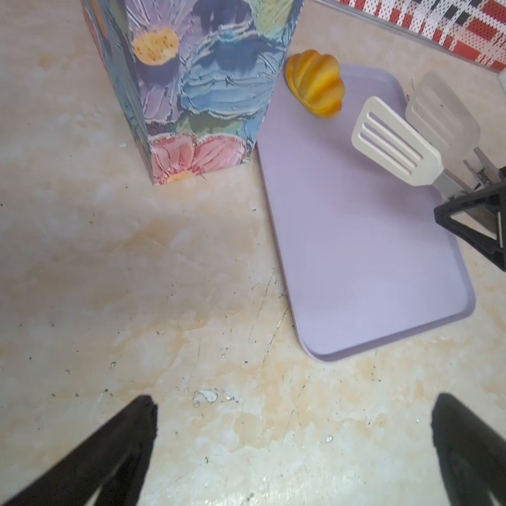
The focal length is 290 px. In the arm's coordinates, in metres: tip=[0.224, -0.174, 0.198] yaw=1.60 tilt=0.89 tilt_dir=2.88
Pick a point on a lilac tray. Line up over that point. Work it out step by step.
Lilac tray: pixel (373, 266)
Where the gripper would land: (220, 385)
Offset right in the image ~ 0.176 m
Offset up in the image ~ 0.125 m
Image right, in the arm's axes = (cos(yaw), sin(yaw)) = (cos(1.60), sin(1.60)) = (-0.029, 1.000)
Image up, in the arm's axes = (-sin(yaw), cos(yaw)) = (-1.000, -0.029)
Move = offset right * image right + offset up * image up = 0.176 * (-0.029, 1.000) + 0.125 * (-1.000, -0.029) = (-0.130, 0.172) m
Goal = tip + move = (0.224, -0.174) + (-0.130, 0.172) = (0.094, -0.002) m
Length of the move = sqrt((-0.130)**2 + 0.172**2) = 0.216 m
Already lined up (within 0.02 m)? 0.216 >= 0.02, so no
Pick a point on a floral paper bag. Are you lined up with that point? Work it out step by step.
Floral paper bag: pixel (193, 57)
Where the gripper would land: (220, 385)
Offset right in the image ~ -0.051 m
Offset up in the image ~ 0.191 m
Image right, in the arm's axes = (cos(yaw), sin(yaw)) = (cos(1.60), sin(1.60)) = (-0.029, 1.000)
Image up, in the arm's axes = (-sin(yaw), cos(yaw)) = (-1.000, -0.029)
Move = offset right * image right + offset up * image up = -0.051 * (-0.029, 1.000) + 0.191 * (-1.000, -0.029) = (-0.190, -0.057) m
Goal = tip + move = (0.224, -0.174) + (-0.190, -0.057) = (0.034, -0.231) m
Length of the move = sqrt((-0.190)**2 + (-0.057)**2) = 0.198 m
Lined up (within 0.02 m)? 0.198 >= 0.02, so no
